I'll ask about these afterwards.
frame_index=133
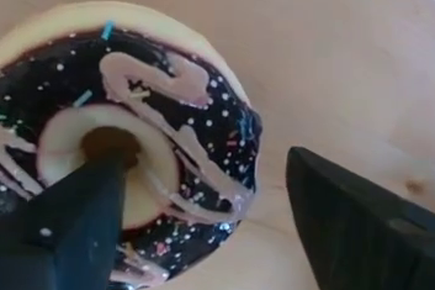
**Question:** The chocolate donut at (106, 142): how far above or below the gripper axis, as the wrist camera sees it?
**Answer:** Up: 0.5 inches.

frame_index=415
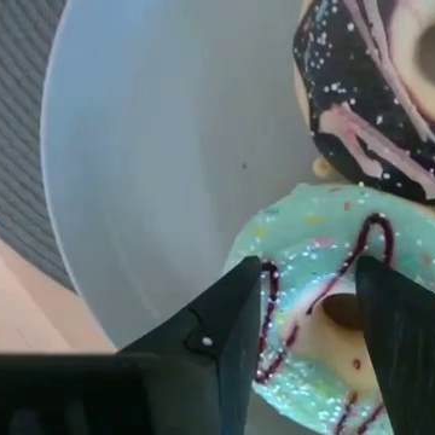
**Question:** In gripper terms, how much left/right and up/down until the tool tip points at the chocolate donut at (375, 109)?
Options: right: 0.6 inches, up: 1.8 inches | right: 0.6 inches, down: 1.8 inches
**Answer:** right: 0.6 inches, up: 1.8 inches

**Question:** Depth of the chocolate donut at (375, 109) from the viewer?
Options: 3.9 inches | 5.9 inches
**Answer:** 3.9 inches

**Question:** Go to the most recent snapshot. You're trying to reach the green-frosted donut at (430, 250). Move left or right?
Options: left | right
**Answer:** right

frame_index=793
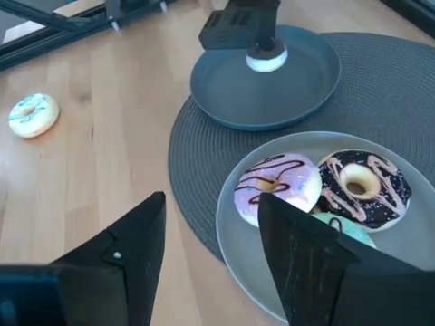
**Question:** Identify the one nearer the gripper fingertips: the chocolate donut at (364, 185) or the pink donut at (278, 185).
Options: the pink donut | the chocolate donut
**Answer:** the pink donut

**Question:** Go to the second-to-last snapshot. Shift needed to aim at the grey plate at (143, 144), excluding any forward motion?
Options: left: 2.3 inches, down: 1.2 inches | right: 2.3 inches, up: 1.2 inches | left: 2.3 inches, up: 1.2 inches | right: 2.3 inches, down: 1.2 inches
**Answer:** left: 2.3 inches, up: 1.2 inches

